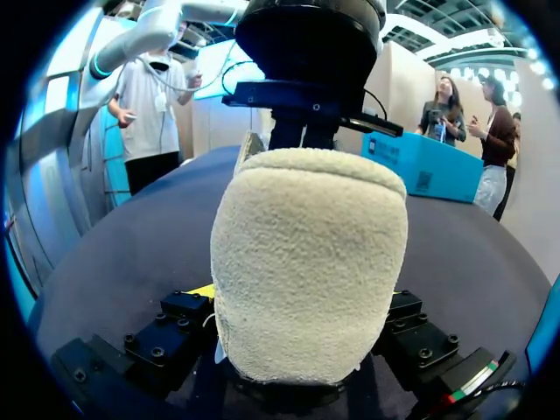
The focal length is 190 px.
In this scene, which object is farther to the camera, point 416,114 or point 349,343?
point 416,114

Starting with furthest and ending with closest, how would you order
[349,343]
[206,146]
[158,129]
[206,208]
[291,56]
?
[206,146], [158,129], [206,208], [291,56], [349,343]

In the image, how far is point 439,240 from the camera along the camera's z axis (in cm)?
21.1

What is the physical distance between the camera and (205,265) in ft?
0.54

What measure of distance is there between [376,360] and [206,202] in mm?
308

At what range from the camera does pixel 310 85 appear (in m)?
0.10

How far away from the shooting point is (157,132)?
0.63m

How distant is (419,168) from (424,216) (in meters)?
0.13

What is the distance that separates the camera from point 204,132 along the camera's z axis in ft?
5.59

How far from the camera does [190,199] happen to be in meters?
0.30

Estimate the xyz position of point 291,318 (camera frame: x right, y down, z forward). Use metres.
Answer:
(0.000, 0.031, 0.050)

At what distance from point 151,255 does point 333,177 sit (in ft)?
0.70

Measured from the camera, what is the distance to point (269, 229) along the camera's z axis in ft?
0.17

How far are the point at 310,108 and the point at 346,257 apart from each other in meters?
0.10

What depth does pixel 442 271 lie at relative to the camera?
0.512 feet

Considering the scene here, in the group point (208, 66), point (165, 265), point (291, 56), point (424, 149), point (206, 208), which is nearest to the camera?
point (291, 56)

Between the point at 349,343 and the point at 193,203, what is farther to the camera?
the point at 193,203

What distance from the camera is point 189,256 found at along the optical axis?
172mm

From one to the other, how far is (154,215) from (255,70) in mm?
1724

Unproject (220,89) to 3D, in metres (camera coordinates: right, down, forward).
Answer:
(-0.708, -1.250, 1.422)

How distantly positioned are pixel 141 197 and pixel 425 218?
1.884 ft

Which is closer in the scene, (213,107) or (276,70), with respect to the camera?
(276,70)

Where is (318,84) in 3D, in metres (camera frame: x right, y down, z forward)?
(0.017, -0.086, 0.098)
